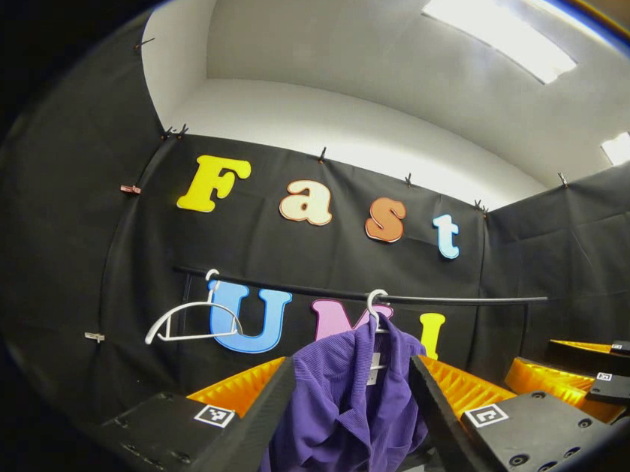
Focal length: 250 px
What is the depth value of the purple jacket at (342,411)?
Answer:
Close to 32.1 cm.
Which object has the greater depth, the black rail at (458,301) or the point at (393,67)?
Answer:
The point at (393,67) sits farther back.
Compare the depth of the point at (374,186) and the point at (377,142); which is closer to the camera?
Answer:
That would be the point at (374,186).
